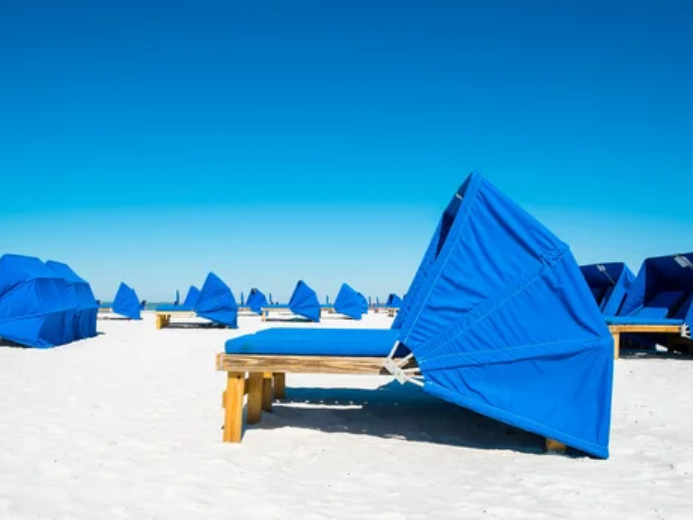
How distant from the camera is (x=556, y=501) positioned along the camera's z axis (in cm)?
353

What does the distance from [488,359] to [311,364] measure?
149 cm

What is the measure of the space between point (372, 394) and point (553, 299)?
3.11 meters

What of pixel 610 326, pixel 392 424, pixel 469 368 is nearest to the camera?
pixel 469 368

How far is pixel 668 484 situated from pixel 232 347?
3.42m

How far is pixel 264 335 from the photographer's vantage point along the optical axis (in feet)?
19.1

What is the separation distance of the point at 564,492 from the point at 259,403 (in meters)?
2.85

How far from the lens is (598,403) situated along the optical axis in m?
4.62

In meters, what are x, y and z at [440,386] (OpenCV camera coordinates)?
(0.77, 1.04, 4.63)

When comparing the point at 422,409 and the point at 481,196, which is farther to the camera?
the point at 422,409

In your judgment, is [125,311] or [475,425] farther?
[125,311]

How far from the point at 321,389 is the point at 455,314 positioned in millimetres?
3152

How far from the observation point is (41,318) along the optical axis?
1162cm

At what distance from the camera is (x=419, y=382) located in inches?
193

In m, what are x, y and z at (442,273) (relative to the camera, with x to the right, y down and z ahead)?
(0.84, 0.12, 4.94)

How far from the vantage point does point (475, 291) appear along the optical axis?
4.88 meters

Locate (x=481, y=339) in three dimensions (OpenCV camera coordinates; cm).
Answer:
(112, 66, 471)

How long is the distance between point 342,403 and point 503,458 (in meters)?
2.40

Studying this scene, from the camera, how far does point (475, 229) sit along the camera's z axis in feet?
16.4

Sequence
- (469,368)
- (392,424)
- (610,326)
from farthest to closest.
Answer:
(610,326), (392,424), (469,368)

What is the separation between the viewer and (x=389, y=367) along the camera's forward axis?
477 cm

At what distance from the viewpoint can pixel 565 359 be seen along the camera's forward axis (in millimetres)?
4704
